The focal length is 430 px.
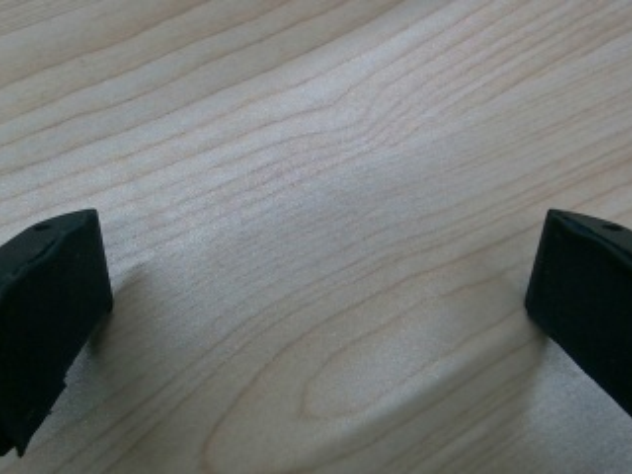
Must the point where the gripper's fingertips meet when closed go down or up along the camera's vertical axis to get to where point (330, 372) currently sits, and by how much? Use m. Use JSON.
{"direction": "down", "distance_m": 0.027}

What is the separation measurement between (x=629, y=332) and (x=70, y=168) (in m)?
0.12

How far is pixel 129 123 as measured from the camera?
0.364 ft

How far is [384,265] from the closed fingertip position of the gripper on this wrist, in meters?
0.02

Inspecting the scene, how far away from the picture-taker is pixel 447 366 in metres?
0.09

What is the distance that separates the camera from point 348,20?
130 millimetres

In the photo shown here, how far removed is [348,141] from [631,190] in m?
0.07

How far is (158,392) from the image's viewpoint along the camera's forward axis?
0.09 meters

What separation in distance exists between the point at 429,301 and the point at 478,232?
0.073 feet

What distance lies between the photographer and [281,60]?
122 millimetres

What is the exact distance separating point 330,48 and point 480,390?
0.322 ft

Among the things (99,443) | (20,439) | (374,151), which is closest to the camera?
(20,439)

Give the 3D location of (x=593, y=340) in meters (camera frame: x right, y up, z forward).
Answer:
(0.047, -0.018, 0.076)

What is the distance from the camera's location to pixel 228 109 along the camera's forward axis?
11.5cm

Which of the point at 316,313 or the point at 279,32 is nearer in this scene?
the point at 316,313

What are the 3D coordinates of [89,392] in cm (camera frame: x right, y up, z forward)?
(-4.7, -3.2, 8.6)

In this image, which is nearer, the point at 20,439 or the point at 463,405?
the point at 20,439

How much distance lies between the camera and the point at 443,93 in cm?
12.2

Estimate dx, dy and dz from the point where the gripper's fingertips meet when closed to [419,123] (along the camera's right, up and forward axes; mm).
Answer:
(25, 33, 6)

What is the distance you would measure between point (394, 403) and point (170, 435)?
0.151 feet

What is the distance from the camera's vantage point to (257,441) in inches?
3.36

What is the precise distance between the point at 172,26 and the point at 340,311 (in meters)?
0.10

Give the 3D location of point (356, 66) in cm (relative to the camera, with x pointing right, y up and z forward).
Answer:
(1.1, 4.9, 12.3)

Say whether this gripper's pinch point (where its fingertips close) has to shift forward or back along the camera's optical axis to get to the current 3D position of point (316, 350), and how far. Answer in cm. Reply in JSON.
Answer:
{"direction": "back", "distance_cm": 1.9}

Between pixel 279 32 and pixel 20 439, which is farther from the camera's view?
pixel 279 32

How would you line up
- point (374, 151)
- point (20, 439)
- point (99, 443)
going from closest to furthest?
point (20, 439), point (99, 443), point (374, 151)

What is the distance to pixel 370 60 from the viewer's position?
0.409 ft
